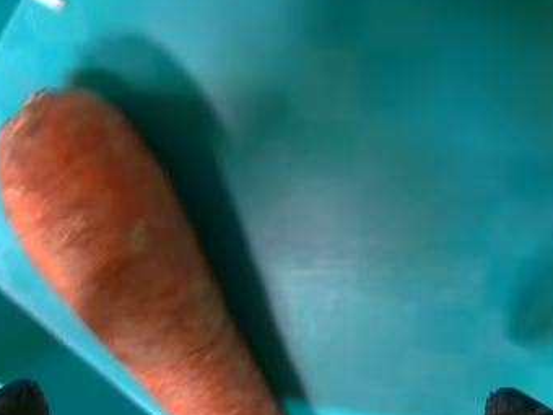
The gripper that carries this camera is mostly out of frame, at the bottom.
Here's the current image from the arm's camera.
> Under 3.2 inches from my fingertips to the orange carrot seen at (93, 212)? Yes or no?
Yes
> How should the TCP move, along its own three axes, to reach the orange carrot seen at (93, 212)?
1.1 inches to the left / 1.4 inches up / 0.3 inches forward
